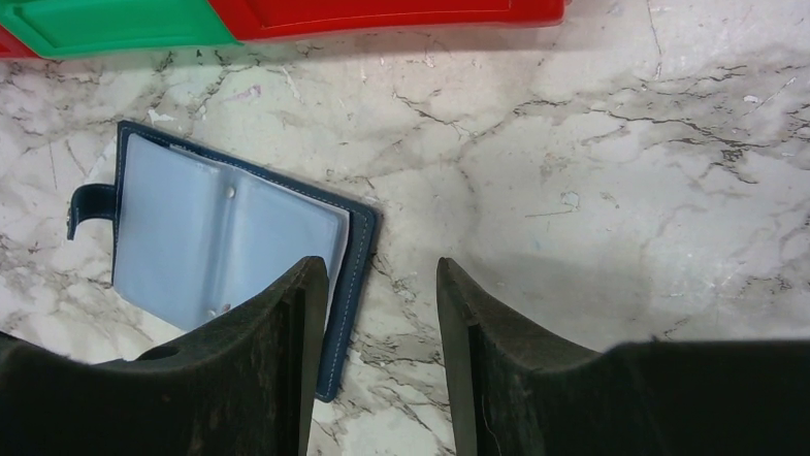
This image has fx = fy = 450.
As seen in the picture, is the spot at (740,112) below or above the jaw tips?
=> Above.
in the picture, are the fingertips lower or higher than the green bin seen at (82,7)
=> Lower.
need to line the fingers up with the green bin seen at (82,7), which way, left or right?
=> Left.
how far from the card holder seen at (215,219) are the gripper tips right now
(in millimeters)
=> 110 mm.
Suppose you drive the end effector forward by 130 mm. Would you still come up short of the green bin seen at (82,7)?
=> No.
